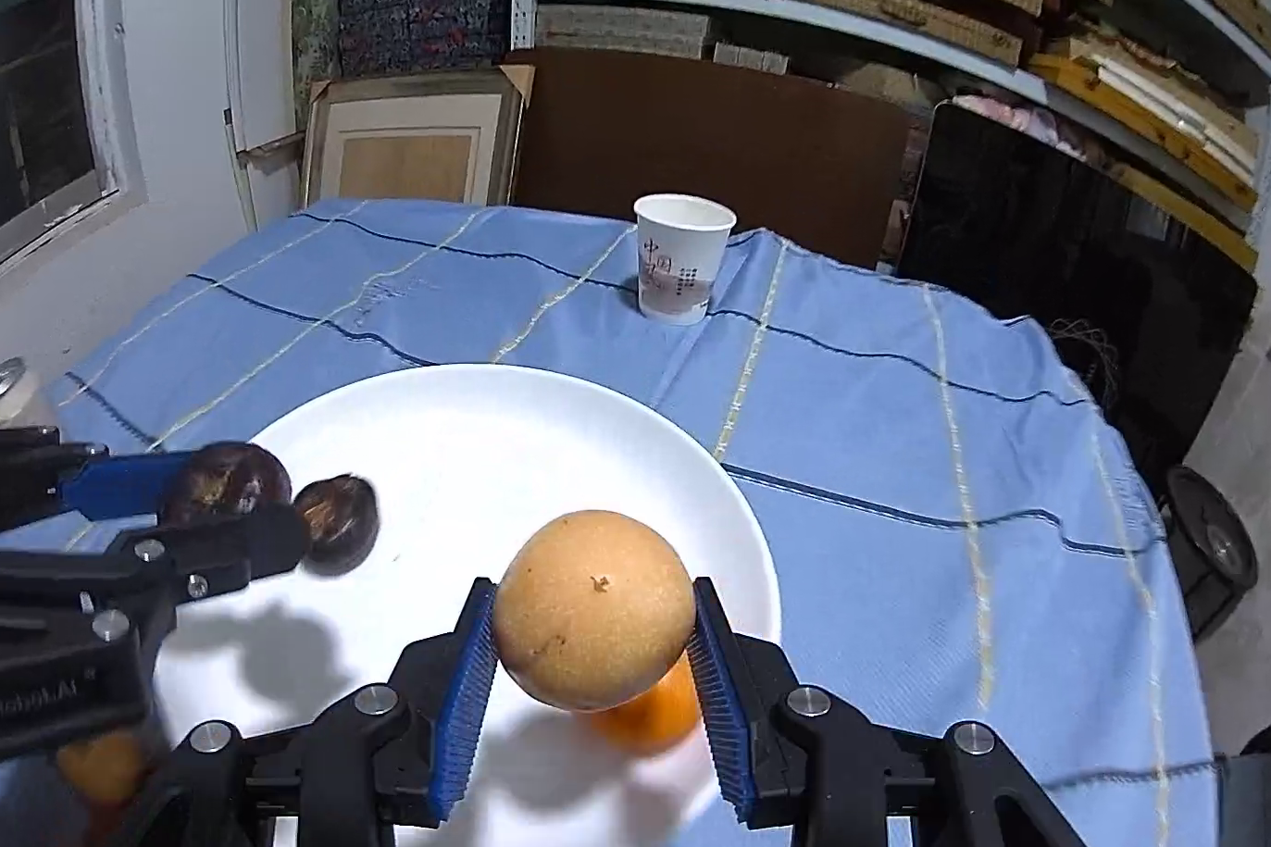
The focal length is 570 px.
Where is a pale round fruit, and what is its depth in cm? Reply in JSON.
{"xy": [593, 605], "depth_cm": 9.2}
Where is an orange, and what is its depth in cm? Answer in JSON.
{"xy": [655, 718], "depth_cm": 16.7}
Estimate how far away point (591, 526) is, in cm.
10.4
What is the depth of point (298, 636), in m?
0.21
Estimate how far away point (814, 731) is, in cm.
6.6
